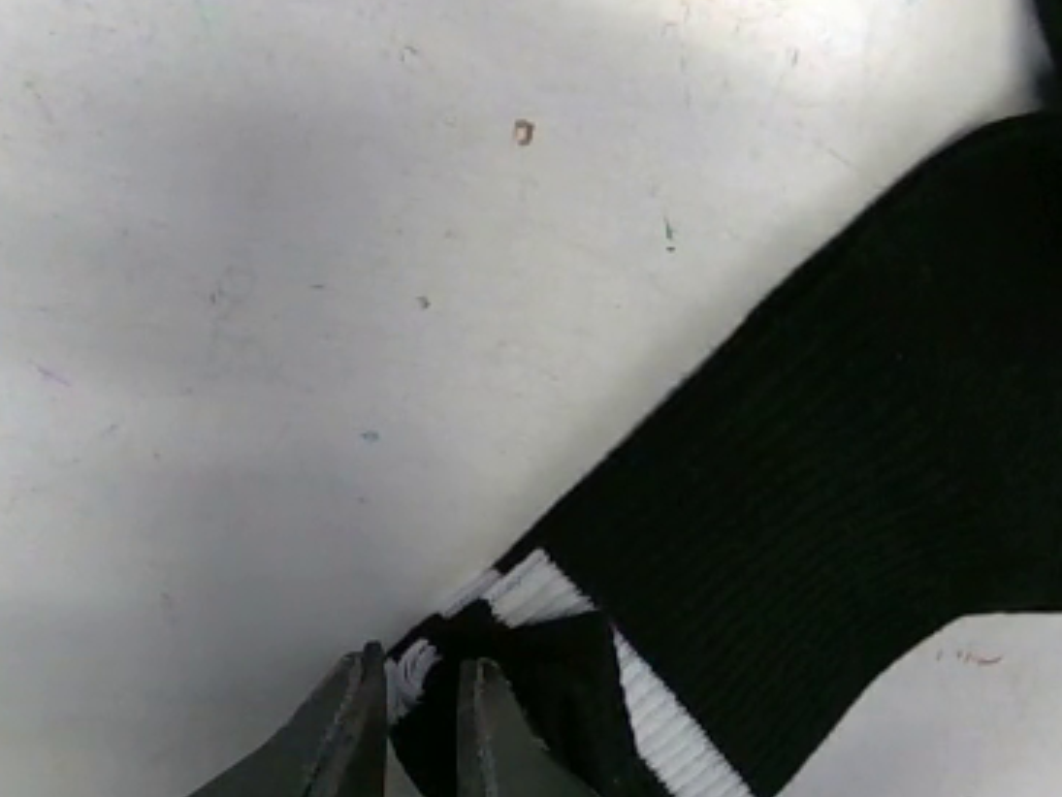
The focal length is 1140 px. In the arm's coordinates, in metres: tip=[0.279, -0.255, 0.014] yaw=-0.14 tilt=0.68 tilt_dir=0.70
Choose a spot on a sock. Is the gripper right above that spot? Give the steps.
Sock: pixel (1028, 373)
Where the gripper would land: (403, 668)
Offset right in the image ≈ 0.104 m
Offset up in the image ≈ 0.031 m
Image right, in the arm's axes = (cos(yaw), sin(yaw)) = (cos(-0.14), sin(-0.14)) = (0.990, -0.140)
Image up, in the arm's axes = (-sin(yaw), cos(yaw)) = (0.140, 0.990)
Move = offset right * image right + offset up * image up = 0.104 * (0.990, -0.140) + 0.031 * (0.140, 0.990) = (0.107, 0.016) m
Target = tip + move = (0.279, -0.255) + (0.107, 0.016) = (0.386, -0.239) m
Distance to move = sqrt(0.107^2 + 0.016^2) = 0.108 m
Lined up (within 0.02 m)? 0.108 >= 0.02, so no
